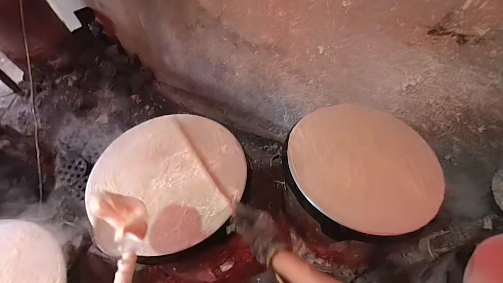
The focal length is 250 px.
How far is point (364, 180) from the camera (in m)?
0.612
